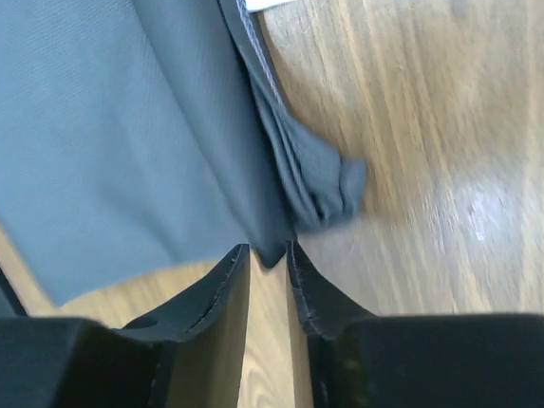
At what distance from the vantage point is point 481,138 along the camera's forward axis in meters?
0.130

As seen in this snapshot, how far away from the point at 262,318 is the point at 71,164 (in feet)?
0.421

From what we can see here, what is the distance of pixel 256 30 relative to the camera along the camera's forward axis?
0.457ft

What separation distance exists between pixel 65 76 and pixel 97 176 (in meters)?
0.049

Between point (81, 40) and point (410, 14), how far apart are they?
13.5cm

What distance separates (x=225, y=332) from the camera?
0.260ft

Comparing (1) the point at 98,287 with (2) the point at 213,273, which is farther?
(1) the point at 98,287

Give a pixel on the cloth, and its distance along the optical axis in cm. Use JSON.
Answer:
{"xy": [270, 251], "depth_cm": 15.9}

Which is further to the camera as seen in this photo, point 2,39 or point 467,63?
point 2,39

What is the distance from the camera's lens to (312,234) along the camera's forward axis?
6.70 inches

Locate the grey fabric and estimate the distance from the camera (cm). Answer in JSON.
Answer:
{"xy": [116, 133], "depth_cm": 17.8}

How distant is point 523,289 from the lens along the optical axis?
0.146m

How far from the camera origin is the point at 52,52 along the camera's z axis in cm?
16.8

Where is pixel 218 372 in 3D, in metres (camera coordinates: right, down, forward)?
(-0.010, 0.032, 0.071)

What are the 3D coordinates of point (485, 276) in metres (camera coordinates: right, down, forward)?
(0.087, 0.030, 0.150)

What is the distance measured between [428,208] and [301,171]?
53 mm

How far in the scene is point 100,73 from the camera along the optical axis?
16.7 cm

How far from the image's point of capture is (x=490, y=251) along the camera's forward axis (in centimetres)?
14.5

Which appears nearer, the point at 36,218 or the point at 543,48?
the point at 543,48
